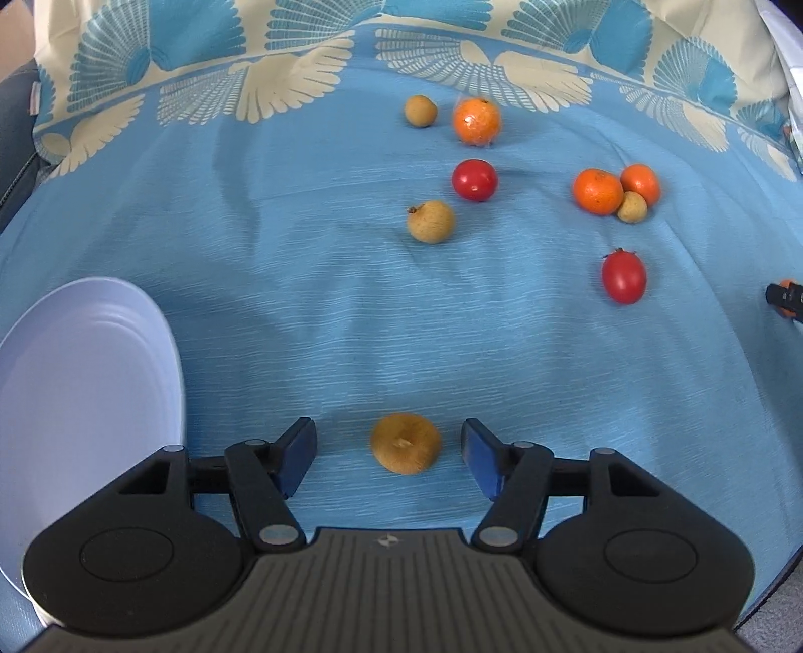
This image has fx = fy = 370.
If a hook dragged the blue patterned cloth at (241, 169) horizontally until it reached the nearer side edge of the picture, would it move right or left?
Left.
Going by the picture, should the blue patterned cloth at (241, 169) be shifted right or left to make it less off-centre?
Right.
